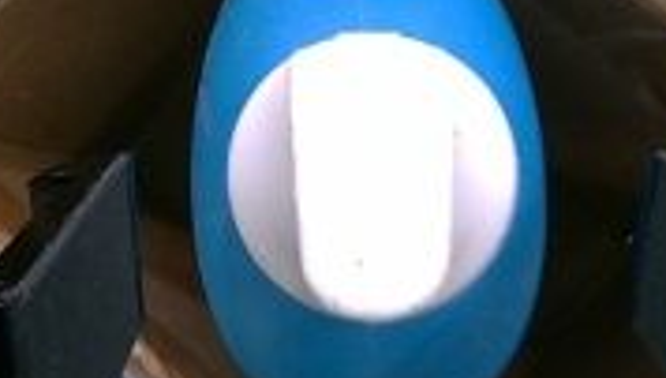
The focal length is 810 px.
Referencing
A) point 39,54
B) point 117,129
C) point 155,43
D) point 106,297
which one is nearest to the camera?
point 106,297

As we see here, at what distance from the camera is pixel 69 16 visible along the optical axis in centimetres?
17.3

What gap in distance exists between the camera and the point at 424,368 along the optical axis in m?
0.115

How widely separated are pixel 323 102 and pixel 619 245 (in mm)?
203

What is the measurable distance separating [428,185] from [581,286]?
0.195 meters

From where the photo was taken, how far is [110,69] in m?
0.219

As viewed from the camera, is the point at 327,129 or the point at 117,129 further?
the point at 117,129

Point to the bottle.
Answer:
[368, 305]

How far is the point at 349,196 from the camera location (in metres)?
0.095

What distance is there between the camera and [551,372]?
25.2cm

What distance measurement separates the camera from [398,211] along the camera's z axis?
3.75 inches

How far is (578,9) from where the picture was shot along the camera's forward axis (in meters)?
0.143

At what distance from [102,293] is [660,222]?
6.8 centimetres

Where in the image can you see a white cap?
(376, 181)

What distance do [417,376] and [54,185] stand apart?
0.057 metres

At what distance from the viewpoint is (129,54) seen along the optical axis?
0.730ft

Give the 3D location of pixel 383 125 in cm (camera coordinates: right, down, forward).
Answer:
(0.6, -0.7, 9.5)

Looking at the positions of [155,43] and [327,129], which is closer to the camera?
[327,129]

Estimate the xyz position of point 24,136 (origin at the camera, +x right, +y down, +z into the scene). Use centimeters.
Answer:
(-7.7, -1.3, 20.0)
